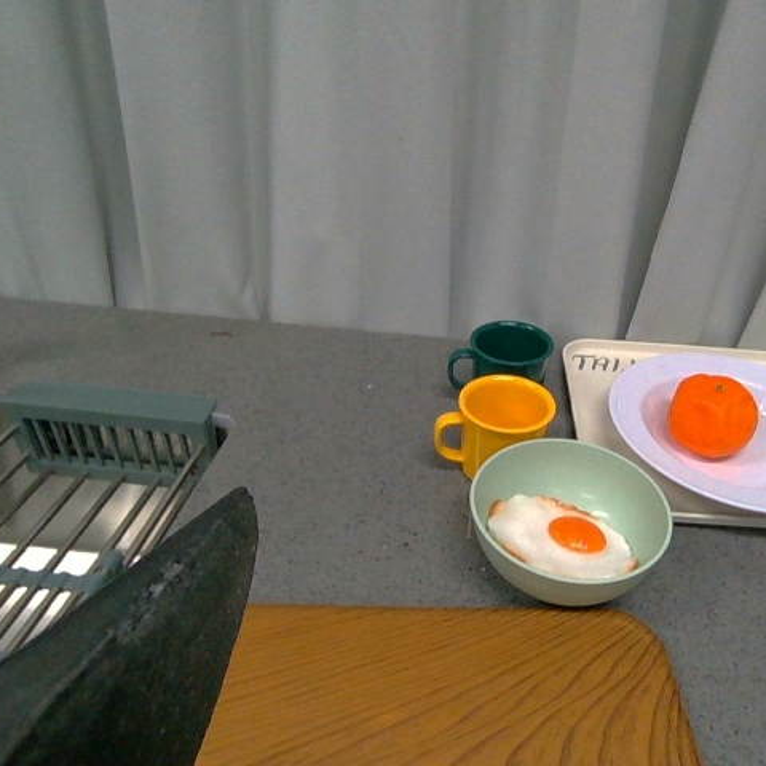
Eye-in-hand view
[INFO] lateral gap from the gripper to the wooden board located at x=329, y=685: left: 0.081 m
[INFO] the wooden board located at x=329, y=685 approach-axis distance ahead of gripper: 0.148 m
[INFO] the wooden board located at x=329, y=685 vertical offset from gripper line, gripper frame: down: 0.249 m
